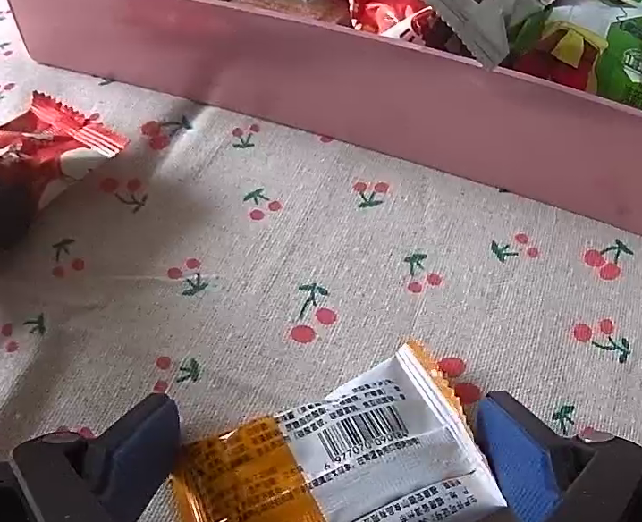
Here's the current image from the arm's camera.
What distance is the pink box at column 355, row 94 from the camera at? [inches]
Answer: 7.7
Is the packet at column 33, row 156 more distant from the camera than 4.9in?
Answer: yes
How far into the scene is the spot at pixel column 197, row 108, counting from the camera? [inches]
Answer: 9.0
